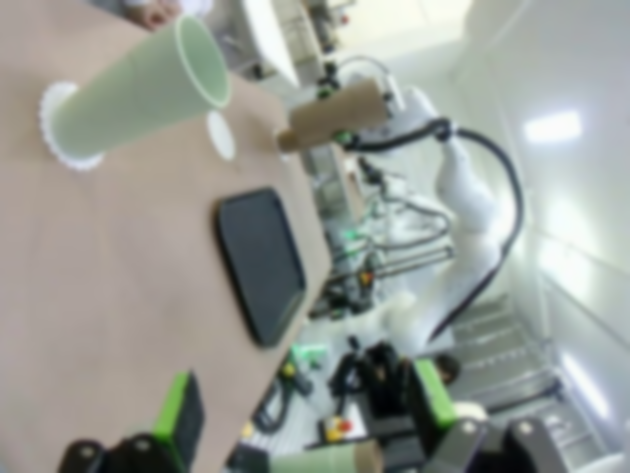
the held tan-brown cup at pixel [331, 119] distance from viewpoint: 66.5 centimeters
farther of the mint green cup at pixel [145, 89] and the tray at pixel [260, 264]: the tray
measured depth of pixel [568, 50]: 224.4 centimeters
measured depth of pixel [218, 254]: 58.4 centimeters
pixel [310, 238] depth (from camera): 124.3 centimeters
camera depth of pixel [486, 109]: 414.7 centimeters
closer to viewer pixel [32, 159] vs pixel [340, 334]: pixel [32, 159]
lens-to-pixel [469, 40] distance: 392.2 centimeters
